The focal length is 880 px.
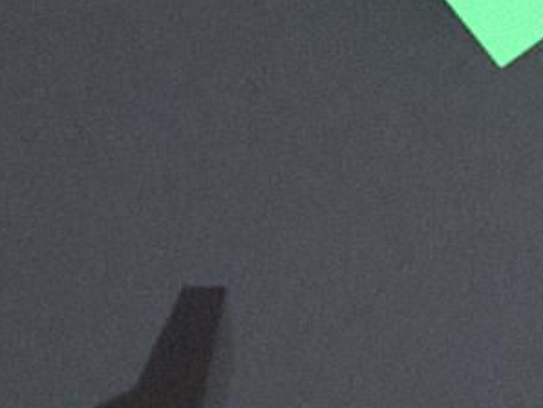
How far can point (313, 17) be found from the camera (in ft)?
0.925

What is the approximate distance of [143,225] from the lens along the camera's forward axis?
33.0cm

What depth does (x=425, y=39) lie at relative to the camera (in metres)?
0.282

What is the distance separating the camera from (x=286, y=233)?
1.072 feet

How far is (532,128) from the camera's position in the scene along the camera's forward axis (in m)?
0.296

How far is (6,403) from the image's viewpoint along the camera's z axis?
1.255 ft

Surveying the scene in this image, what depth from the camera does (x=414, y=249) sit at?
0.326 m
